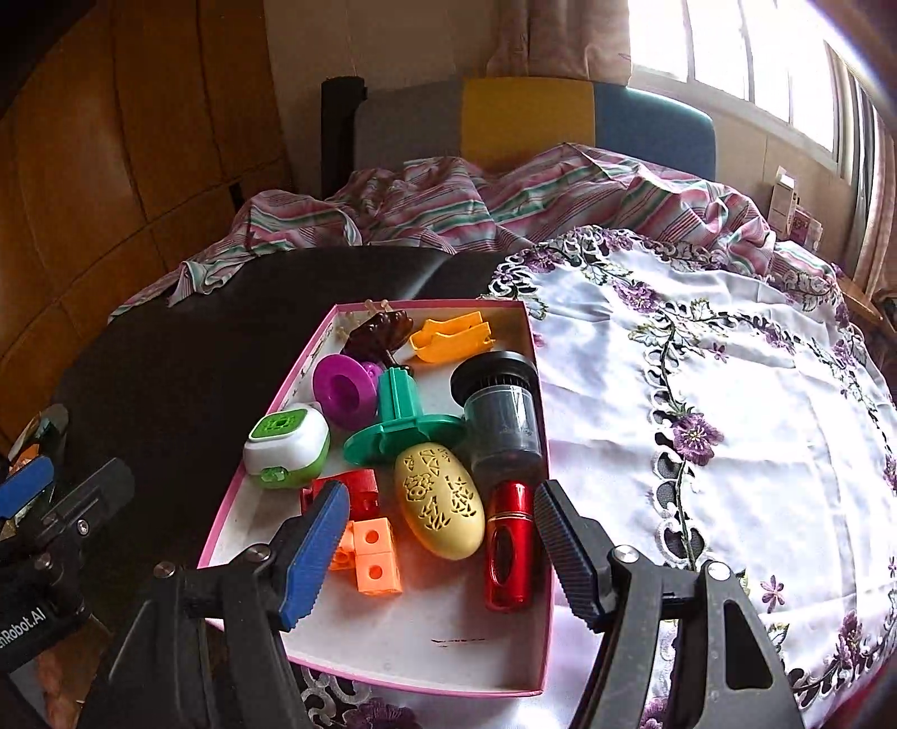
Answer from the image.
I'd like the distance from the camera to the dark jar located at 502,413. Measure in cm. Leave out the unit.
19.2
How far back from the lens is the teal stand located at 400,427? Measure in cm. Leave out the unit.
19.9
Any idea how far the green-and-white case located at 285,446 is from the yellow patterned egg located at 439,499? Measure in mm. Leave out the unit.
91
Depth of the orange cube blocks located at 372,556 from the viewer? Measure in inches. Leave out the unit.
6.3
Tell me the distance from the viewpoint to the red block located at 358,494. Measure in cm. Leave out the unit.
18.1
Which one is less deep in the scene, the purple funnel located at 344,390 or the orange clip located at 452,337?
purple funnel
